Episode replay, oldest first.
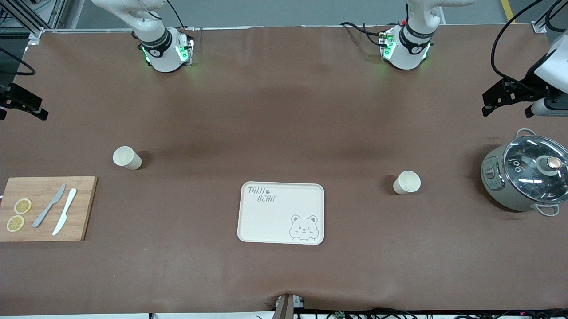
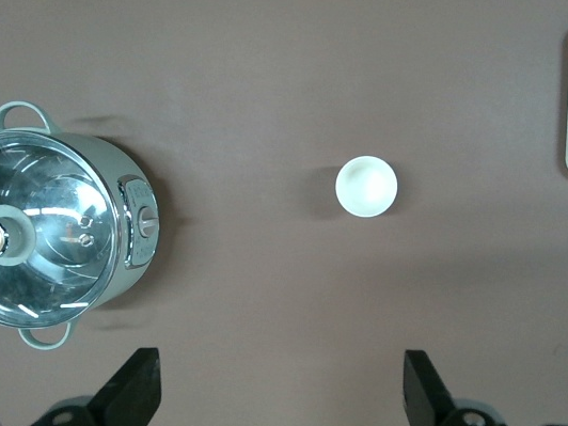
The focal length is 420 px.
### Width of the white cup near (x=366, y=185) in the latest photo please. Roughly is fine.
8 centimetres

